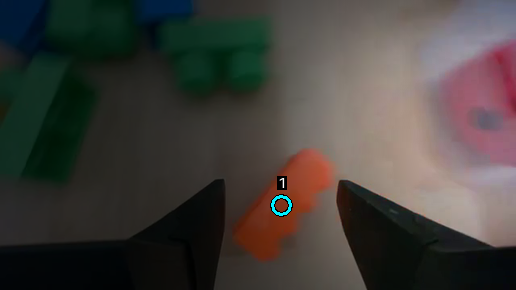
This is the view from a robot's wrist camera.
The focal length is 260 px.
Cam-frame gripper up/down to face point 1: Down.
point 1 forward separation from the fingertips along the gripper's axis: 1 centimetre.
